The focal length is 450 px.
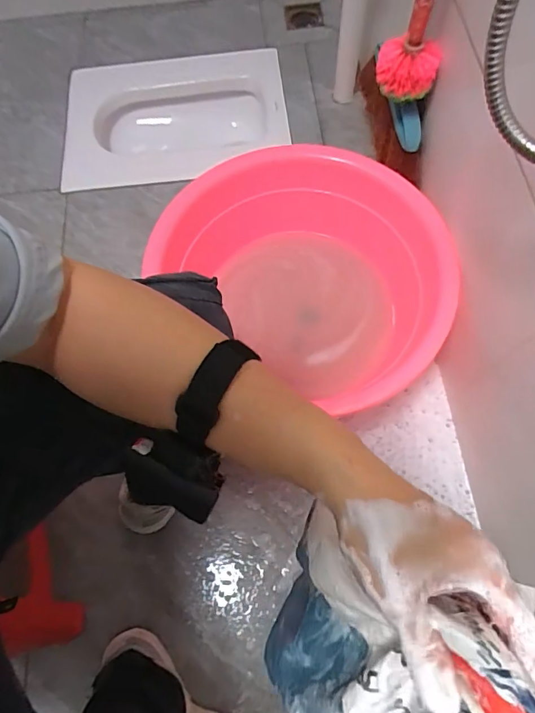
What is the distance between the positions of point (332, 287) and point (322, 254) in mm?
69

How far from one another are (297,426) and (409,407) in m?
0.599

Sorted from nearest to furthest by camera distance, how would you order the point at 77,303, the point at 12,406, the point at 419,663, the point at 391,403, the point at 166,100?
the point at 419,663, the point at 77,303, the point at 12,406, the point at 391,403, the point at 166,100

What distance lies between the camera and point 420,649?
240 mm

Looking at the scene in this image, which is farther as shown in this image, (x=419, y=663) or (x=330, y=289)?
(x=330, y=289)

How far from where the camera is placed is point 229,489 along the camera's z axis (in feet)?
2.505

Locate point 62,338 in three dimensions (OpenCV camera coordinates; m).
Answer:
(-0.132, -0.011, 0.291)

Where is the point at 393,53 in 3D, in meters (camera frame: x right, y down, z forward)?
(0.191, -0.461, 0.687)

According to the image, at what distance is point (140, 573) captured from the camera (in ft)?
2.403

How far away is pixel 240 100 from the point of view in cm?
119.0

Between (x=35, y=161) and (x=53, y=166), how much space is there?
39mm

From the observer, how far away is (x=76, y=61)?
116.7cm

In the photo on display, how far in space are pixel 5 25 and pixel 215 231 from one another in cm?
90.4

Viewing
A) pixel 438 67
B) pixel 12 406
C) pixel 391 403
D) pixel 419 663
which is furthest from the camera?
pixel 391 403

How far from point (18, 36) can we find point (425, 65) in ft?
3.638

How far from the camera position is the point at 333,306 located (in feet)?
2.881

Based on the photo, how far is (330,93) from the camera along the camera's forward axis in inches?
42.87

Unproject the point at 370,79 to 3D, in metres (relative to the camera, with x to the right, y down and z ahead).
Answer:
(0.203, -0.546, 0.891)

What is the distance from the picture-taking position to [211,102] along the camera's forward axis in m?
1.193

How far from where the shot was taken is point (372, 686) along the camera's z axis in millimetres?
269

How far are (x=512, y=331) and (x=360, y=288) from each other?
32.3cm

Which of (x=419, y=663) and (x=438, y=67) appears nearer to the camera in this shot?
(x=419, y=663)
